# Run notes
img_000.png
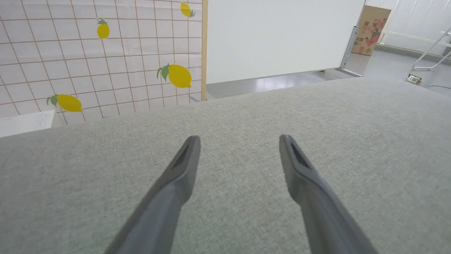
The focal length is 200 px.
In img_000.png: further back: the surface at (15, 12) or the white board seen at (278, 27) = white board seen at (278, 27)
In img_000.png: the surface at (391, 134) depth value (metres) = 0.205
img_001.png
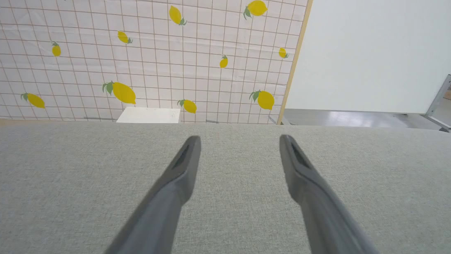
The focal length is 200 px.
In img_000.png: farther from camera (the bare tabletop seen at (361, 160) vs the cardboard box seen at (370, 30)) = cardboard box
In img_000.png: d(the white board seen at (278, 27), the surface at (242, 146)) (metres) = 1.025
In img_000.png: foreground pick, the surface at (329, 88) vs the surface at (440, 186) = surface at (440, 186)
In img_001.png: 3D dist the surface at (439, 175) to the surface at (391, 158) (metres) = 0.071
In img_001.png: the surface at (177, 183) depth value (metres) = 0.081
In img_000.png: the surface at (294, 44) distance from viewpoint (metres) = 1.127
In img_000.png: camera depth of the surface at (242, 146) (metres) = 0.172
